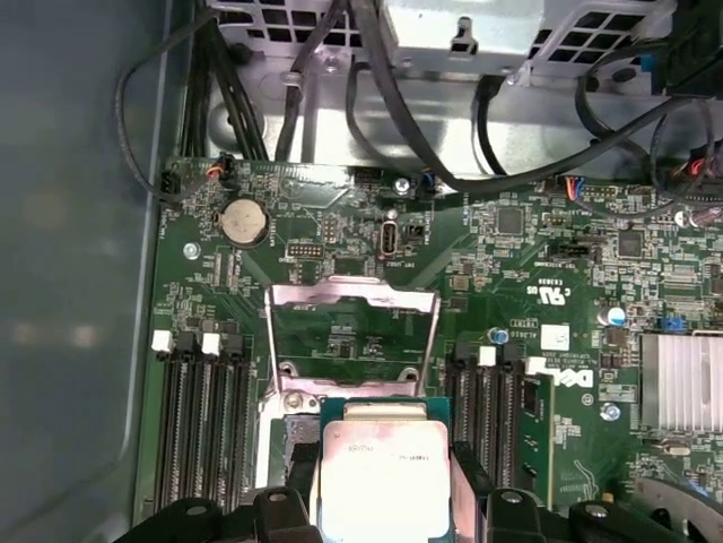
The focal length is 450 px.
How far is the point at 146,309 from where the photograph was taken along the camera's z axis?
199mm

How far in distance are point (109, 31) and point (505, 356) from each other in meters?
0.196

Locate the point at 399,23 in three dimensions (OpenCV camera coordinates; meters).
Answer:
(0.012, -0.074, 0.130)

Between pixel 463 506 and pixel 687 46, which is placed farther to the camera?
pixel 687 46

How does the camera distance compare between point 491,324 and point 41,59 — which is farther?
point 491,324

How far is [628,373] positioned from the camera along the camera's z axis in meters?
0.205

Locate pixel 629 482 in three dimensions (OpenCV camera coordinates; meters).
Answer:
(0.122, 0.093, 0.201)

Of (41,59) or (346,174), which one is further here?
(346,174)

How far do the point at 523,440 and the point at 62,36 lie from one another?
22.3cm

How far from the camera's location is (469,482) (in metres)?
0.123

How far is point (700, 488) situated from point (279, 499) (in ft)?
0.669

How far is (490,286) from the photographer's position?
0.678 ft

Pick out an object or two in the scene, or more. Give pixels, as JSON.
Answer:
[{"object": "cpu cover", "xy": [351, 296]}]

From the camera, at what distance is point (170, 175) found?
0.653 ft

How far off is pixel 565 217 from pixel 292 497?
17.4 cm

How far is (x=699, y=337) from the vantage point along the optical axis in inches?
7.81

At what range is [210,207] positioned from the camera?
0.676 ft

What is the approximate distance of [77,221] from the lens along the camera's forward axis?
149mm
